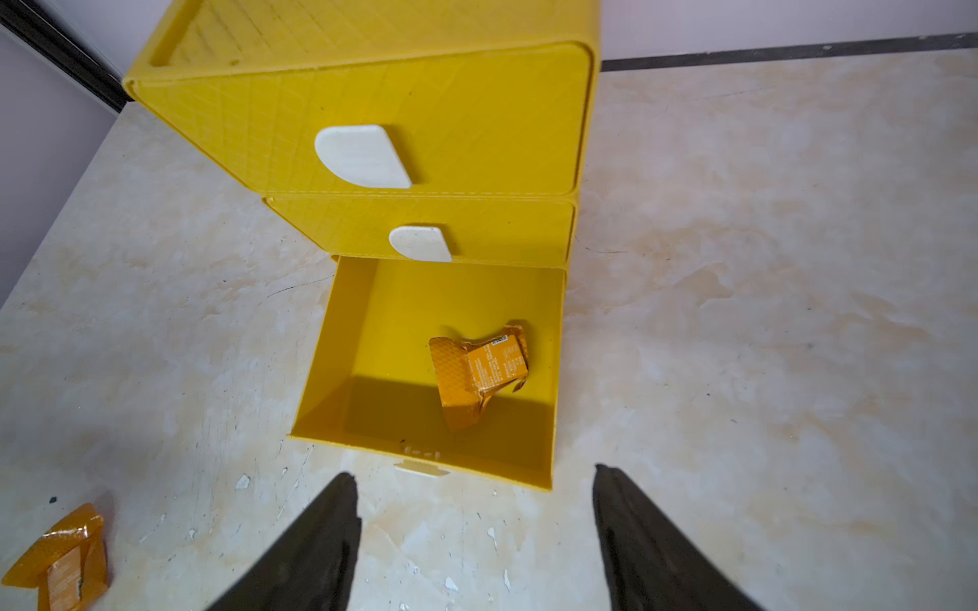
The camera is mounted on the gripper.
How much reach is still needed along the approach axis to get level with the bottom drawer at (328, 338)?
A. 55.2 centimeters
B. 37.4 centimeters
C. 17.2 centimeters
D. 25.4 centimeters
C
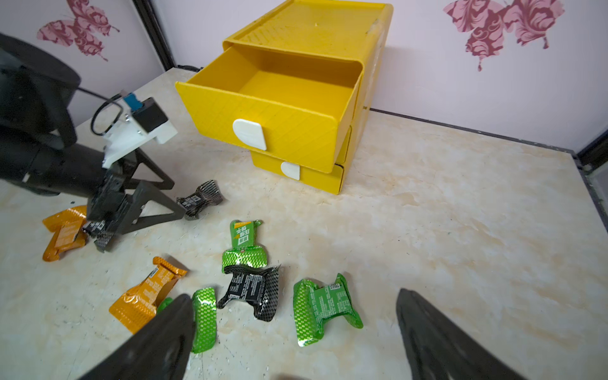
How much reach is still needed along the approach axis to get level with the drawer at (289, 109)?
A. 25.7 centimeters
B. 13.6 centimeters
B
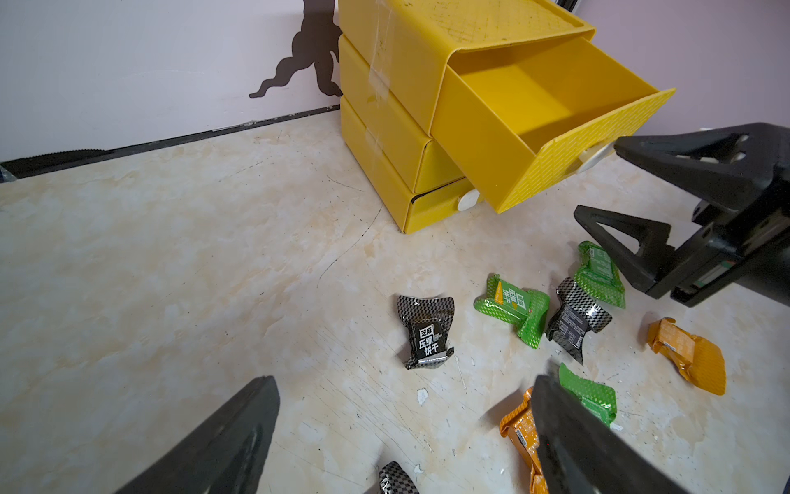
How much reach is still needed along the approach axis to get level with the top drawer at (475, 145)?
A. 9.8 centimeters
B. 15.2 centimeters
B
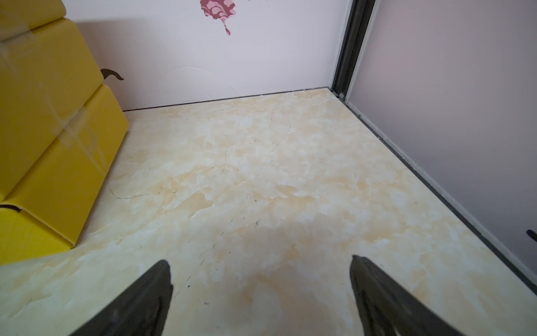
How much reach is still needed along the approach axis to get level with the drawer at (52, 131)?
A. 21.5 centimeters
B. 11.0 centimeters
B
